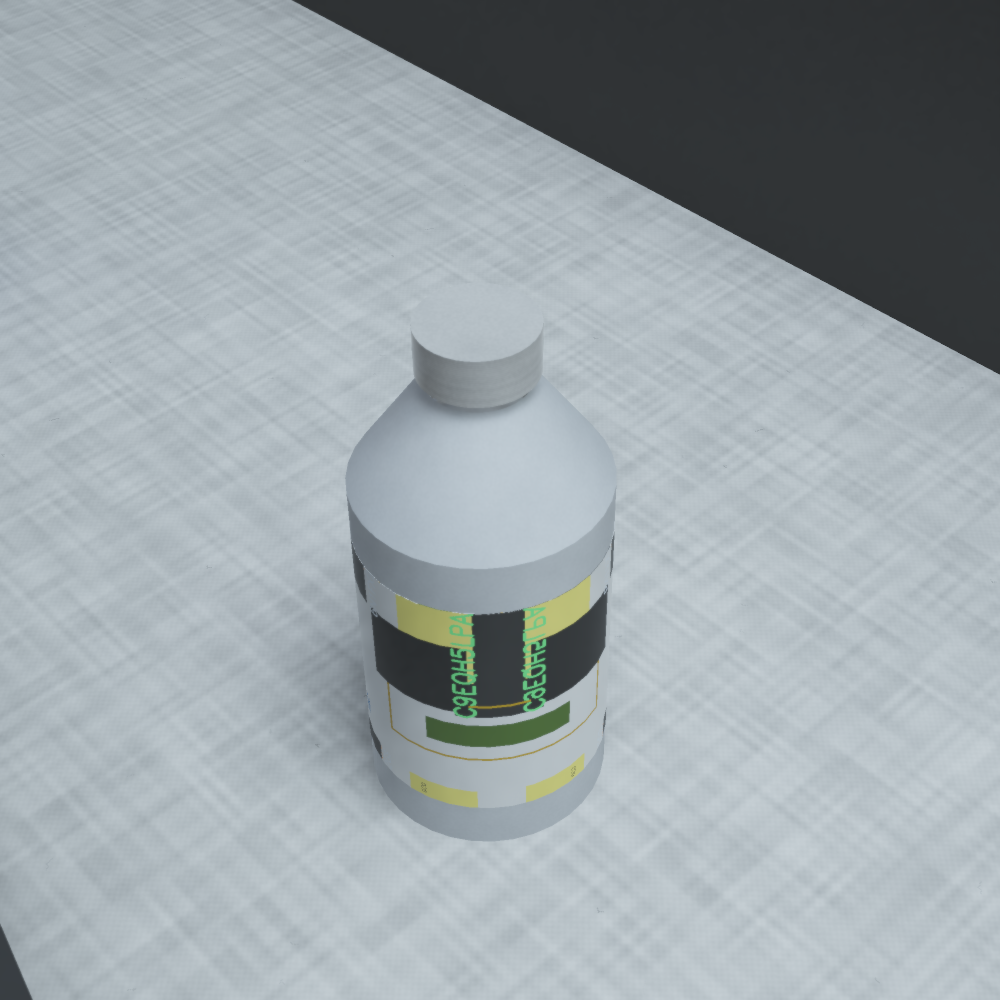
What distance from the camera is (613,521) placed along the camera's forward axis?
40.2cm

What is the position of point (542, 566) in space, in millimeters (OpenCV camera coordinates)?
(10, 15, 380)

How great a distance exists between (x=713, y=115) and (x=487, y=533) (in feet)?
1.051

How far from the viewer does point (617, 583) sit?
1.700 feet

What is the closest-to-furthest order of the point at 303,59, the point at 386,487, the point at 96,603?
1. the point at 386,487
2. the point at 96,603
3. the point at 303,59

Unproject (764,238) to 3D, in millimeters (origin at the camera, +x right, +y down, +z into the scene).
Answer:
(105, -104, 651)

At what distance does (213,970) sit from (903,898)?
7.09 inches

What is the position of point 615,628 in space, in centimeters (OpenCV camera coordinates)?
(3.5, 3.9, 50.4)

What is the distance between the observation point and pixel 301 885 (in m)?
0.437

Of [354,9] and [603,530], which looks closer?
[603,530]

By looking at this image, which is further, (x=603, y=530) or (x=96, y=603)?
(x=96, y=603)

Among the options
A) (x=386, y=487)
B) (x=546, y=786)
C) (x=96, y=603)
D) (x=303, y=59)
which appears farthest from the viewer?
(x=303, y=59)

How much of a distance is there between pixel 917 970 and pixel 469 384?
0.625 ft

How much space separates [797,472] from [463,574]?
21.1cm

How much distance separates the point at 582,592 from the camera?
15.60 inches

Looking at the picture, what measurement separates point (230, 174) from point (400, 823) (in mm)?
350

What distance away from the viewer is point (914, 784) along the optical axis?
1.505ft

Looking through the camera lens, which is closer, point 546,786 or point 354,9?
point 546,786

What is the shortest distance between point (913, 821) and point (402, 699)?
146mm

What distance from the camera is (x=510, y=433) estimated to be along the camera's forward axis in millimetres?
373

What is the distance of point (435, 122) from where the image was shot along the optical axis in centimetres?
73.2

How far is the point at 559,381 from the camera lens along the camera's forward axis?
0.594 metres

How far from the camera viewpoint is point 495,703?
408 mm
